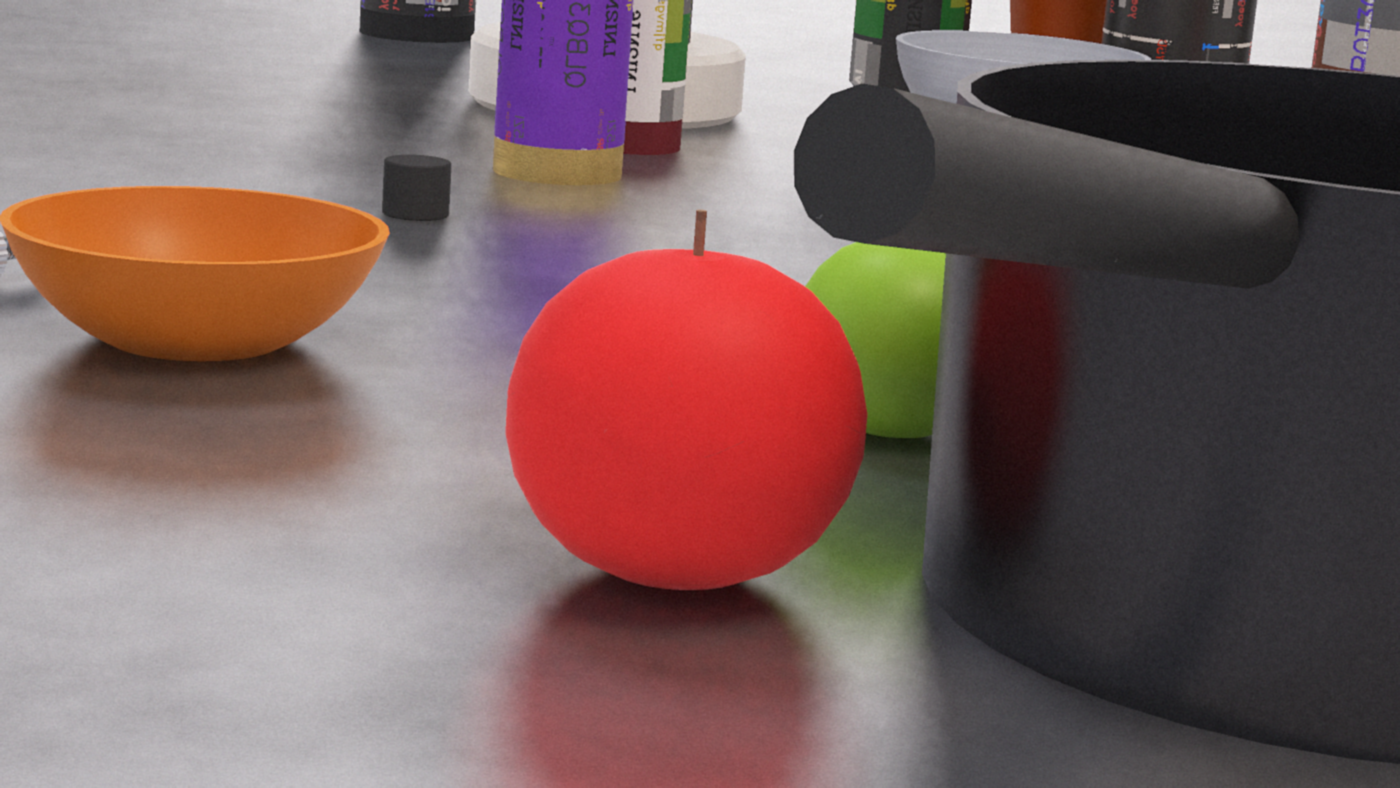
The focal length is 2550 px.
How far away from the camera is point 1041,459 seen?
0.538m

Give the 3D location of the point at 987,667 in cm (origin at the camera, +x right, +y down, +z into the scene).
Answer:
(6.2, 5.9, 54.8)

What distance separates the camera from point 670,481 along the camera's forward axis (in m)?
0.543

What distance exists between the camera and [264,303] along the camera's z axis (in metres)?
0.722

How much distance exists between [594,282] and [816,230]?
0.450 m

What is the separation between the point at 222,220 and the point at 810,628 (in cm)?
32.2

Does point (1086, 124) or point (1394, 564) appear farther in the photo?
point (1086, 124)

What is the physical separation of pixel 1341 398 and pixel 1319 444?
1.0 centimetres

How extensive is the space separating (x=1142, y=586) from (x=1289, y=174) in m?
0.192

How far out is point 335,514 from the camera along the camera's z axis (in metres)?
0.616

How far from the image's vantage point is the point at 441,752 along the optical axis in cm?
48.2

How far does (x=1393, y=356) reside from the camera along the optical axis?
0.490 m

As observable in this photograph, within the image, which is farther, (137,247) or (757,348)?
(137,247)

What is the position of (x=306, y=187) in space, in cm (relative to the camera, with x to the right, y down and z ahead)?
(-15.7, -8.2, 101.7)

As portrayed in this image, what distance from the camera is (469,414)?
0.711 meters

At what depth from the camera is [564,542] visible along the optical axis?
57.1 cm

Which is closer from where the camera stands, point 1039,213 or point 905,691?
point 1039,213
